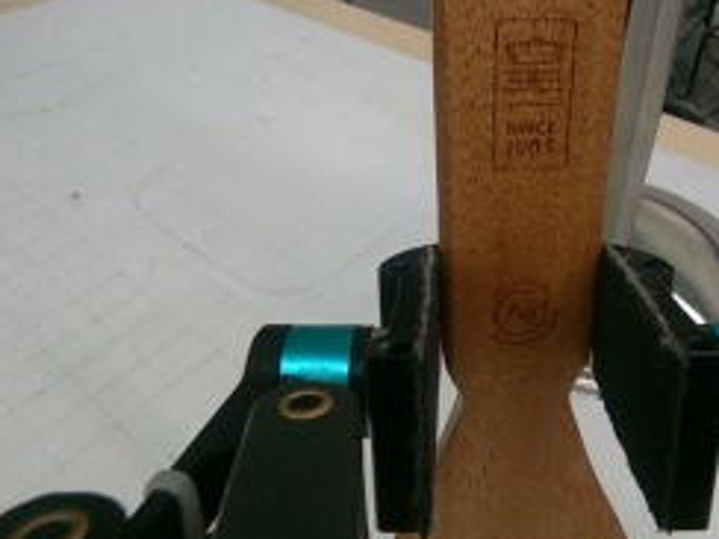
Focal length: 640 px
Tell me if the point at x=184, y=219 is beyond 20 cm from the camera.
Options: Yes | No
Yes
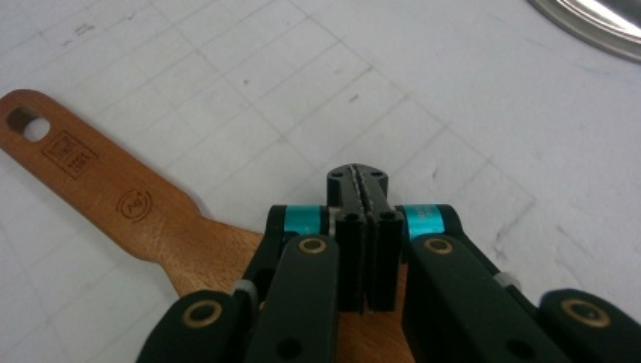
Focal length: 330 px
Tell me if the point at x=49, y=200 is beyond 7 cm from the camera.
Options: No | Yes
Yes
